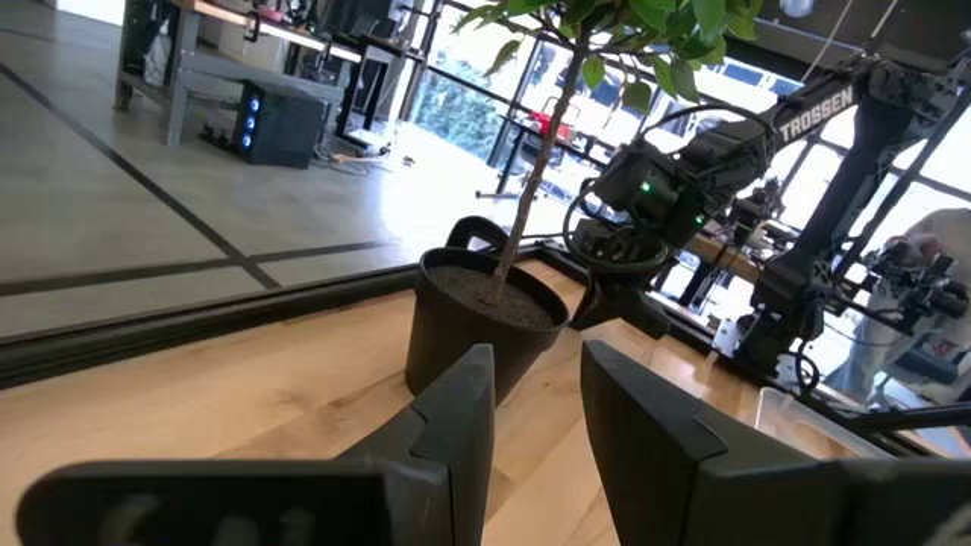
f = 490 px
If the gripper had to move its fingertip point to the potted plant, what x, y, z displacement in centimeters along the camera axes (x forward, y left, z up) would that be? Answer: [27.2, 0.8, 0.2]
